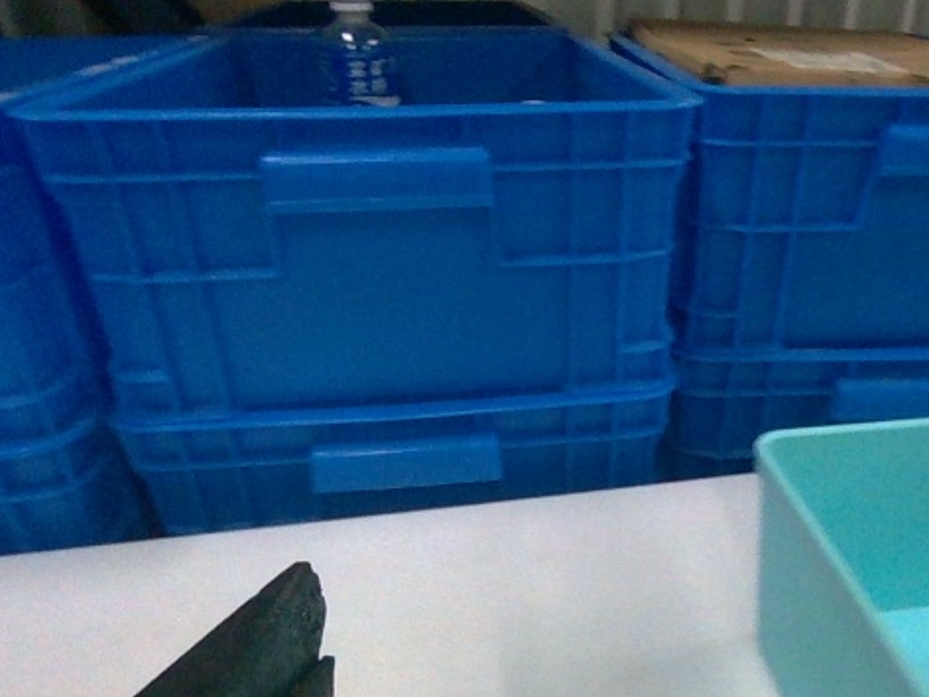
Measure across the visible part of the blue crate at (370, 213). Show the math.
Real size ~ 29.4 cm
Edge pixels: (76, 234), (675, 192)
Size in the image = sqrt((675 - 76)**2 + (234 - 192)**2) = 600 px
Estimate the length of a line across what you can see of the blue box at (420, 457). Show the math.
Real size ~ 29.9 cm
Edge pixels: (142, 477), (658, 440)
Size in the image = sqrt((658 - 142)**2 + (477 - 440)**2) = 517 px
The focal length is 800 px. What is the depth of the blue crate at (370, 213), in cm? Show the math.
Depth = focal length * real size / size in the image = 800 * 29.4 / 600 = 39.2 cm
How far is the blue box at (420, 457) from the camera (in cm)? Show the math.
Depth = focal length * real size / size in the image = 800 * 29.9 / 517 = 46.3 cm
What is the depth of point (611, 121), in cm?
38.3
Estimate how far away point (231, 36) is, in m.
0.698
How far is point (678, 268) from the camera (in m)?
0.503
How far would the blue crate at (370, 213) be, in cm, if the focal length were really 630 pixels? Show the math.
Depth = focal length * real size / size in the image = 630 * 29.4 / 600 = 30.9 cm
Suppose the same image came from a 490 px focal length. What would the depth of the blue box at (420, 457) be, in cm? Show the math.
Depth = focal length * real size / size in the image = 490 * 29.9 / 517 = 28.3 cm
